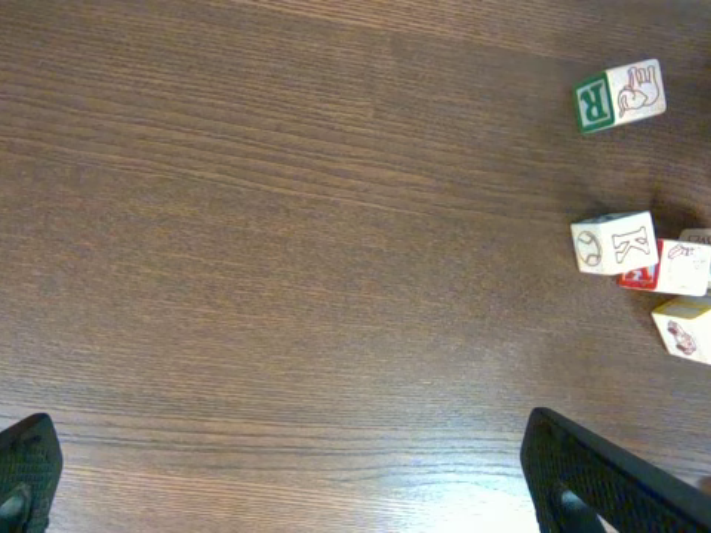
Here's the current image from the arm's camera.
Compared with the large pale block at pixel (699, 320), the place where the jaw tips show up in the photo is lower.
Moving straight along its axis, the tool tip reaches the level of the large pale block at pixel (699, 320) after 16.3 centimeters.
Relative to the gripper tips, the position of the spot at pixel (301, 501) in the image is lower.
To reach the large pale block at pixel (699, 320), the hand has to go right.
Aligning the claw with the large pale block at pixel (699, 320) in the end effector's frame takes 23.4 centimeters right and 7.6 centimeters down.
